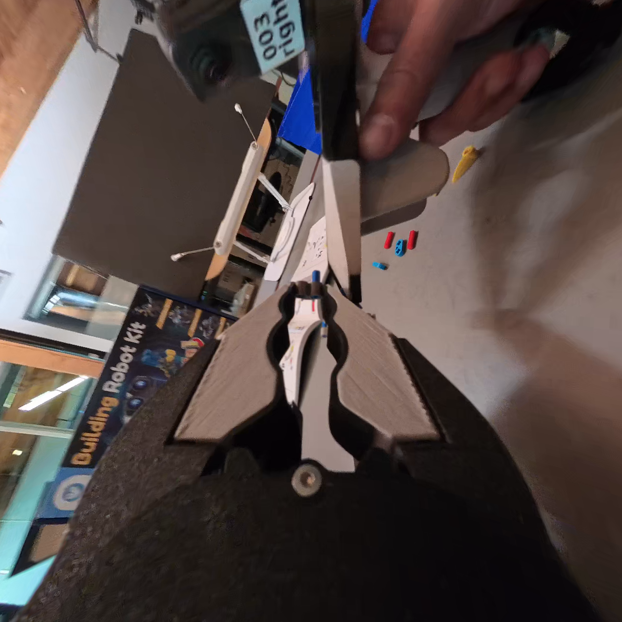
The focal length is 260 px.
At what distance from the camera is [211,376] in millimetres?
79

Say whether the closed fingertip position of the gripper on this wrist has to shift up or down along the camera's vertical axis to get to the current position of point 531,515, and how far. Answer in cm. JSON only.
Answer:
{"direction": "down", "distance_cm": 5.4}

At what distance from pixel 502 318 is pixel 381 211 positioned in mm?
82

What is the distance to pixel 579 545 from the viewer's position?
0.087m

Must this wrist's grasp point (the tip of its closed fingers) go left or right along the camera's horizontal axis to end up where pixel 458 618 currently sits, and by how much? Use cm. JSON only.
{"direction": "right", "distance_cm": 2.1}

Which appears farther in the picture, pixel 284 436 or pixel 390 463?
pixel 284 436

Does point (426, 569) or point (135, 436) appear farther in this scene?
point (135, 436)

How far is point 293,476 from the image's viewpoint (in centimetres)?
5.2

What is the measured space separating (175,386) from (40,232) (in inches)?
172.28

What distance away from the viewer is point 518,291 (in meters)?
0.130

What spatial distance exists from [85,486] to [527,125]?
587 mm

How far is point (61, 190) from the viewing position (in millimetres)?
3108

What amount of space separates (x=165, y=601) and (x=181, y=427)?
0.105 feet

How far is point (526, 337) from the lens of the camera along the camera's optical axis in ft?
0.395

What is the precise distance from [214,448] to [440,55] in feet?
0.525

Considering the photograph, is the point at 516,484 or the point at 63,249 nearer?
the point at 516,484

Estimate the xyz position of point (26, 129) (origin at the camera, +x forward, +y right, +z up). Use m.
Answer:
(2.948, -3.219, 2.048)

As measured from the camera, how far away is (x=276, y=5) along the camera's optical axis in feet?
0.448

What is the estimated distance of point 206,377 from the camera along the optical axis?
0.258 ft

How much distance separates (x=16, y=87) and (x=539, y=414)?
16.603 feet

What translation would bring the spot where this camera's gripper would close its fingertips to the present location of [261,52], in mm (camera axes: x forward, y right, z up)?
(2, -29, 139)

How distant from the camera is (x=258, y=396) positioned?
0.240 ft

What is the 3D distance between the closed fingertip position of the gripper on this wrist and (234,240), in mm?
396

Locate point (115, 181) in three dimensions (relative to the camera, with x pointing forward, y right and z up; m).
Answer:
(0.484, -0.363, 0.241)

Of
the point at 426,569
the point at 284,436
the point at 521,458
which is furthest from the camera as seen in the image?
the point at 284,436

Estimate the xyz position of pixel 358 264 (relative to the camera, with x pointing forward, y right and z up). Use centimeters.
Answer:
(12.7, 2.3, 2.3)

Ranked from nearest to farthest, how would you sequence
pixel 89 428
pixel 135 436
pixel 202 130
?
1. pixel 135 436
2. pixel 89 428
3. pixel 202 130
